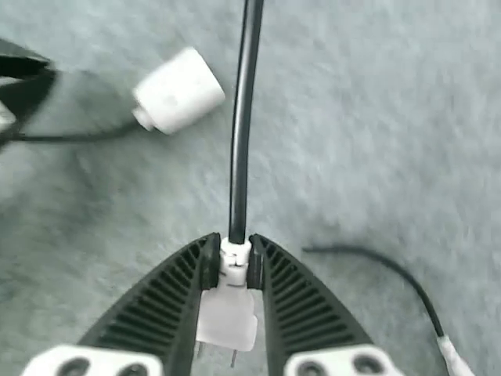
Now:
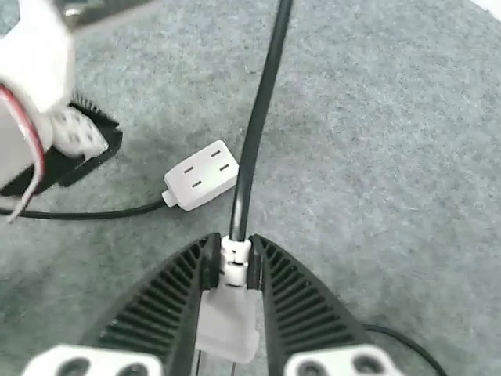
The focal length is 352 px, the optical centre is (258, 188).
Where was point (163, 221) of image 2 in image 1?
[139, 144]
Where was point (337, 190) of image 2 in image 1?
[325, 111]
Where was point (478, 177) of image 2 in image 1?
[477, 95]
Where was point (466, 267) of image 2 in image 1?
[454, 189]
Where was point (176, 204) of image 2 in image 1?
[152, 126]
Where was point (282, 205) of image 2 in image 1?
[267, 127]
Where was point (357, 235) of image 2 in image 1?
[344, 158]
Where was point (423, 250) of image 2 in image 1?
[411, 172]
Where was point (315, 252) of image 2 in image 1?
[300, 176]
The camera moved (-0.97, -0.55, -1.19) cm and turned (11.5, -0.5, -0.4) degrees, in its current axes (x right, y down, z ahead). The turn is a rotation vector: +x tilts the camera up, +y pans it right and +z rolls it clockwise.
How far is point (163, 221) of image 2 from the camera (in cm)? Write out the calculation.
Same point in image 1: (139, 144)
Lens distortion: small
Without the rotation = (139, 144) rotated by (-11.5, 0.5, 0.4) degrees = (143, 214)
Parallax in x = 143 - 163 = -20 px
Pixels from centre = 143 - 258 = -115 px
Depth = (focal length * move right - pixels from centre * move ahead) / parallax = (352 * (-0.97) - (-115) * (-1.19)) / (-20) = (-341.44 - 136.85) / (-20) = -478.29 / (-20) = 23.9 cm
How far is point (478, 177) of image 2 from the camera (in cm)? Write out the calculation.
Same point in image 1: (477, 95)
Lens distortion: small
Without the rotation = (477, 95) rotated by (-11.5, 0.5, 0.4) degrees = (475, 169)
Parallax in y = 169 - 177 = -8 px, too small to triangulate
Estimated depth ≈ 29.2 cm
